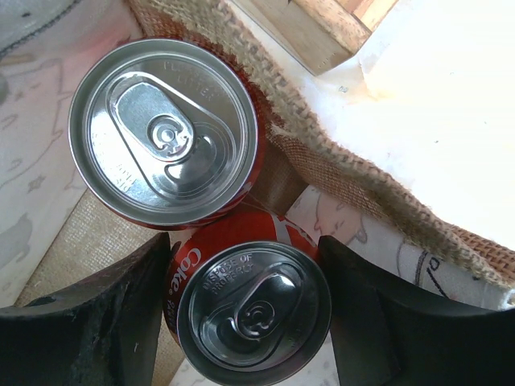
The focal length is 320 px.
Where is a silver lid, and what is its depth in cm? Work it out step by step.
Pixel: (163, 124)
Endpoints: (96, 65), (230, 199)
Span in pixels = sqrt((230 - 96)^2 + (199 - 65)^2) = 190 px
Actual span: about 5.2 cm
Depth = focal length * actual span / span in pixels = 320 * 5.2 / 190 = 8.8 cm
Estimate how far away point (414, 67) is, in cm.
22.9
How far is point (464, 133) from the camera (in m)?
0.246
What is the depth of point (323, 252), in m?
0.130
